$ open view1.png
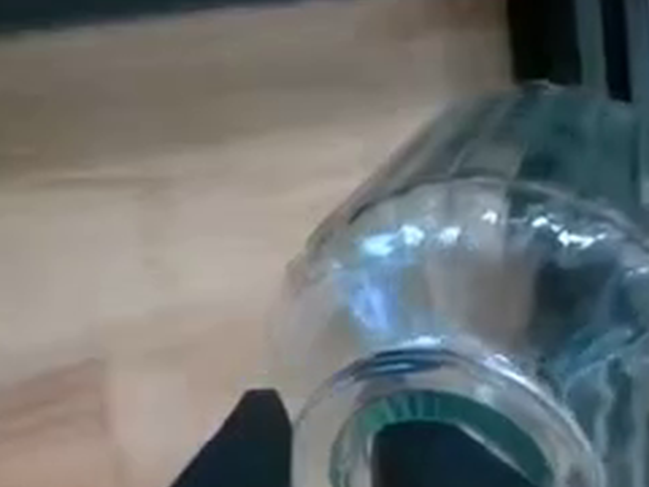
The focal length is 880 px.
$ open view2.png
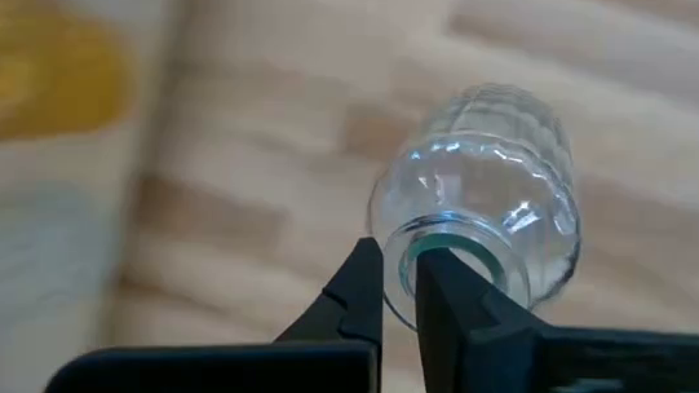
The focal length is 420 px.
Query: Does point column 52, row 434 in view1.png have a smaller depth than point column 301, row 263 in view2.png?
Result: yes
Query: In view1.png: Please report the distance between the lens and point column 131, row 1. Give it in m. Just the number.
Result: 0.148
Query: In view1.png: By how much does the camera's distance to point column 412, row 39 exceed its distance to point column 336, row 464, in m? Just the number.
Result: 0.089
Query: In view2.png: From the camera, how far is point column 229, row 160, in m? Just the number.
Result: 0.274
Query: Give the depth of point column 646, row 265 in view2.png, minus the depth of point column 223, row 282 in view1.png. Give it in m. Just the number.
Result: 0.097
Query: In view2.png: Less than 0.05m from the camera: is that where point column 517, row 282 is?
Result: no
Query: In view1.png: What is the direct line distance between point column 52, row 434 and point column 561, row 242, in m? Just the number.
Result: 0.105
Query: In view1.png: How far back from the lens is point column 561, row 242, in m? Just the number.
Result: 0.105
